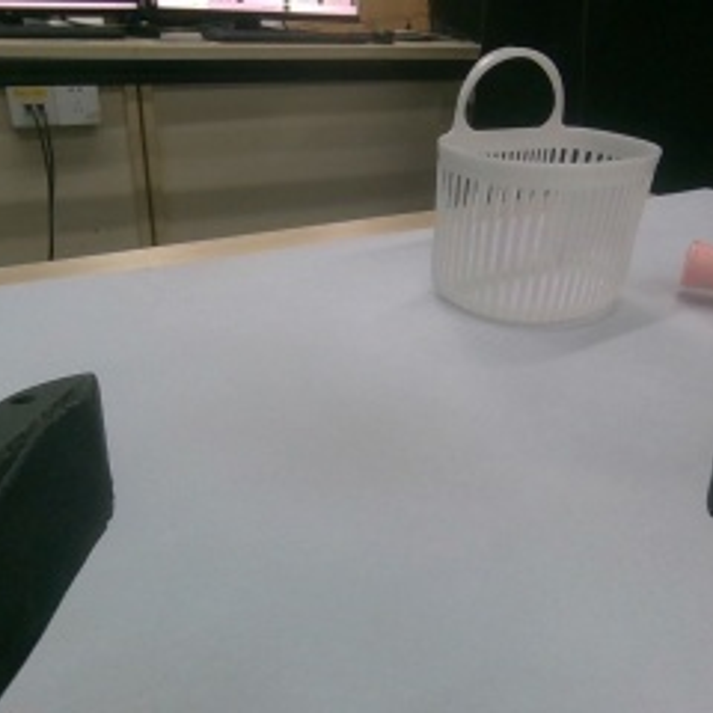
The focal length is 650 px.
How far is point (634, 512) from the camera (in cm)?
24.0
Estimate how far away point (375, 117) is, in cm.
162.6
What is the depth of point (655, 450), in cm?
27.5
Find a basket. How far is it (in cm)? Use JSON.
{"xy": [542, 185], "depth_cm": 32.9}
